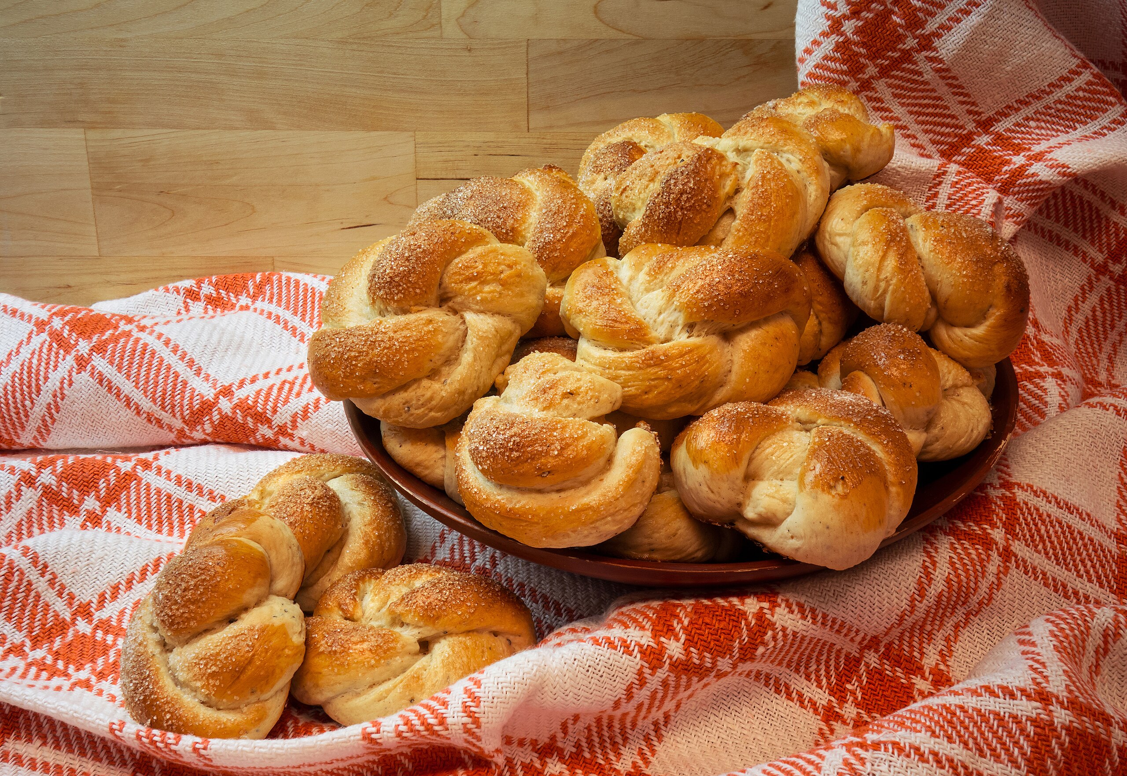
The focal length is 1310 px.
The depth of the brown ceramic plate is 54.9 cm.
